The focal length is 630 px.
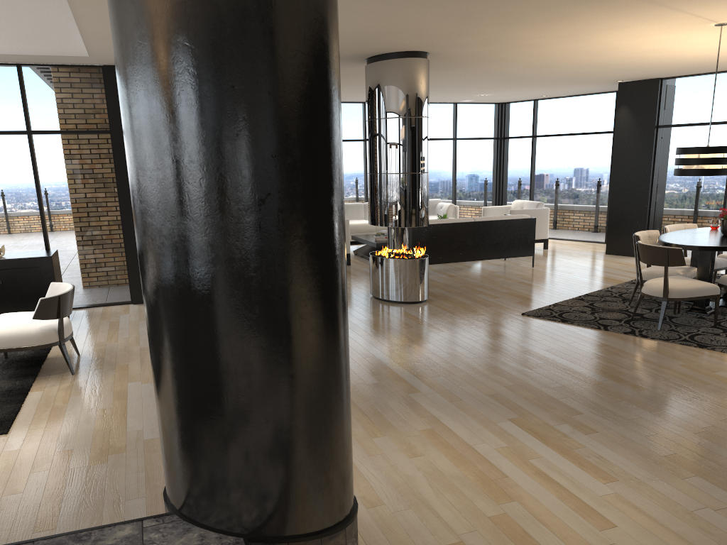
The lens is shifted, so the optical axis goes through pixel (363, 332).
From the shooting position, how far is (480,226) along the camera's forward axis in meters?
9.10

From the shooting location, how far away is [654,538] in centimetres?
274

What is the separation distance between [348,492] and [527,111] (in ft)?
39.0

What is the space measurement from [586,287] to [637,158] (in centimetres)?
329

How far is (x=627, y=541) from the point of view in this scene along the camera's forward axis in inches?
107

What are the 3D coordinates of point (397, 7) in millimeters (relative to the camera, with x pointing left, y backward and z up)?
(-254, -4717, 2448)

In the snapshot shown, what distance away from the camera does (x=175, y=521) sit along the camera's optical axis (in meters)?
2.56

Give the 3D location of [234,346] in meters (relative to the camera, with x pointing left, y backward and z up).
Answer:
(0.46, -2.24, -0.05)

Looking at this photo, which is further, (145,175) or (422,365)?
(422,365)

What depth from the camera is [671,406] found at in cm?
417

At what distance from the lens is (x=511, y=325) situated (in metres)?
6.29

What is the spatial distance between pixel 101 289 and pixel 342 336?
6145 mm

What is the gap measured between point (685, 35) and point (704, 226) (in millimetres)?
4101

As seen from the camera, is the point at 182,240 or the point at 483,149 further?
the point at 483,149

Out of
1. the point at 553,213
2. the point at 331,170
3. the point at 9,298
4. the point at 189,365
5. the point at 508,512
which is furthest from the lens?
the point at 553,213

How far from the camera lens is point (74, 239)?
739 centimetres

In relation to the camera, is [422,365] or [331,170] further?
[422,365]

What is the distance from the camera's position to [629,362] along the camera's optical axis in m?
5.08

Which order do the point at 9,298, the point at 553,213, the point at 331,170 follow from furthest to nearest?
the point at 553,213 → the point at 9,298 → the point at 331,170

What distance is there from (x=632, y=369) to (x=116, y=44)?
4.23 meters

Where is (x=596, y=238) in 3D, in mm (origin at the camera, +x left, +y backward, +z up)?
(-4500, -12093, 1823)

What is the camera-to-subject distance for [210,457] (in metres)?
2.40

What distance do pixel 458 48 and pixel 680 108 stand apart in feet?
15.7
